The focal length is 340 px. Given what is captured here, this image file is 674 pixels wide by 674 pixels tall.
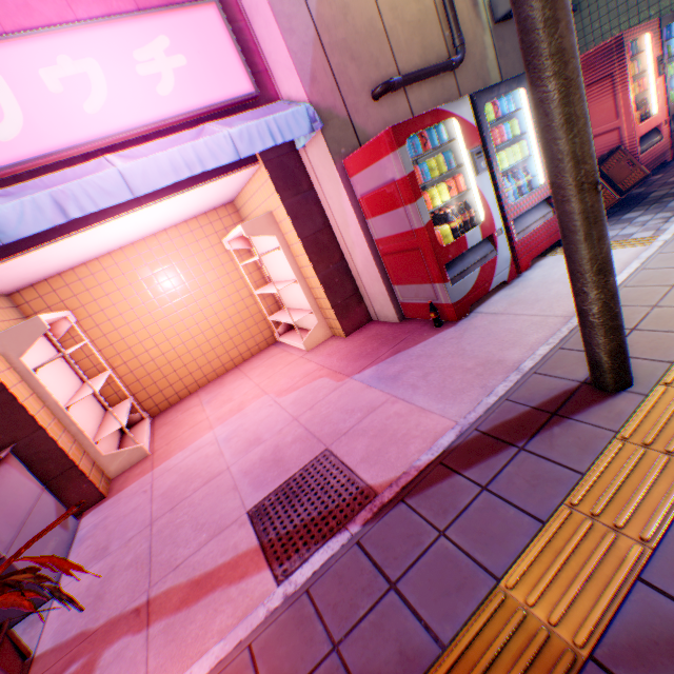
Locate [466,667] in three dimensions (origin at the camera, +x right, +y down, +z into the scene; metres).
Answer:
(0.48, 1.22, 1.24)

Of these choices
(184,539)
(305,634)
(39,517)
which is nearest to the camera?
(305,634)

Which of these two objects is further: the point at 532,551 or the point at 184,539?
the point at 184,539

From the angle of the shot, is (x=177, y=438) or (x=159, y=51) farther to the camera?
(x=177, y=438)

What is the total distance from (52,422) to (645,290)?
5.79m

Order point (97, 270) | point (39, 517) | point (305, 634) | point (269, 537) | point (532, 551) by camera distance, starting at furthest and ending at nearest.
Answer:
point (97, 270) → point (39, 517) → point (269, 537) → point (305, 634) → point (532, 551)

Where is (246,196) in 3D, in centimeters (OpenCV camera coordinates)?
(-136, -213, 510)

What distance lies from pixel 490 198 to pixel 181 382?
5252 millimetres

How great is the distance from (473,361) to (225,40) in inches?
164

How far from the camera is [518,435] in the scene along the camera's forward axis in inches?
81.1

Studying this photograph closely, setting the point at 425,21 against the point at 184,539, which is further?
the point at 425,21

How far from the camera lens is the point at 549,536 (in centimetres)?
150

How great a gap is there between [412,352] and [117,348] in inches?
176

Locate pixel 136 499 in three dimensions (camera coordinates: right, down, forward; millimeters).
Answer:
(-2009, 1629, 3375)

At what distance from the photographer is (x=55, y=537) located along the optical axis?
3.01m

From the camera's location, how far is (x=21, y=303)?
461 centimetres

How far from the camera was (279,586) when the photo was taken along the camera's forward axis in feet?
6.10

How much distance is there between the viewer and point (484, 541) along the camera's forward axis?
63.1 inches

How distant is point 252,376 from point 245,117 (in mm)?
3369

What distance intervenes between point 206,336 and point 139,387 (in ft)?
4.22

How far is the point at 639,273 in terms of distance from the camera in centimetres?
307

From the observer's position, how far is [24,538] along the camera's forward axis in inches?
106

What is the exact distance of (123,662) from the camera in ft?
6.09
